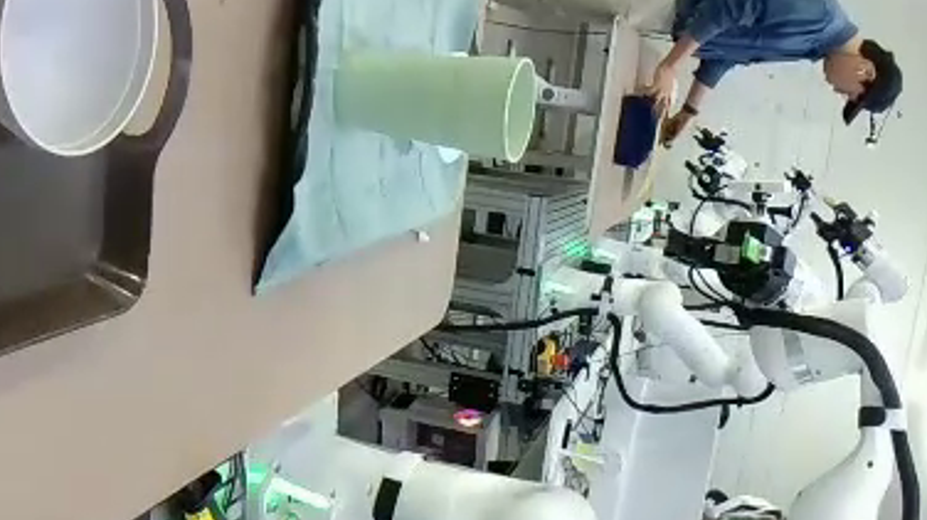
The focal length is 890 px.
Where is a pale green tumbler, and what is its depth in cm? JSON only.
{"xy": [462, 102], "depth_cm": 69.4}
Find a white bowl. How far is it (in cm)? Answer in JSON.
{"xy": [80, 3], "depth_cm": 39.9}
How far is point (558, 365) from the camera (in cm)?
272.8
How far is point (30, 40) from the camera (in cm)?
38.5
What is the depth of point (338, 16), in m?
0.711
